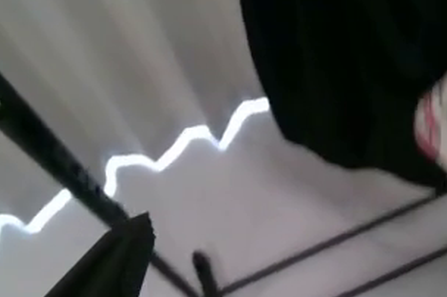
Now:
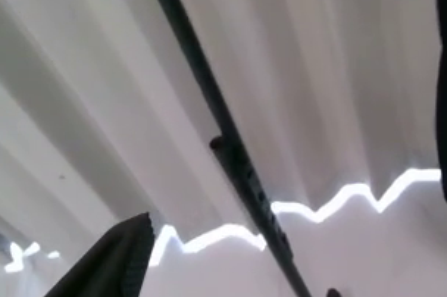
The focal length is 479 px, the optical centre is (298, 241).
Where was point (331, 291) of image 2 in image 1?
[196, 253]
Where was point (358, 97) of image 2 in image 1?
[175, 46]
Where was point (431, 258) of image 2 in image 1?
[287, 198]
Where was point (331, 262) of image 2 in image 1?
[189, 225]
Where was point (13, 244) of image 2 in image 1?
out of view
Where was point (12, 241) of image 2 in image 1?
out of view
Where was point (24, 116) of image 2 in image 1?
out of view
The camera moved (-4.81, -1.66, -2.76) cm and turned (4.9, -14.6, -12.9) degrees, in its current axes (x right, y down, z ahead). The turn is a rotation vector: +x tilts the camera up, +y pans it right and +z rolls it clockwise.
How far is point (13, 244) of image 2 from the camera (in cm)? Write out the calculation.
In image 1: out of view, so can't triangulate
Depth by eye ≈ 156.5 cm
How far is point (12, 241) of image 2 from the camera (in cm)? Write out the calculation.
In image 1: out of view, so can't triangulate
Depth by eye ≈ 155.7 cm
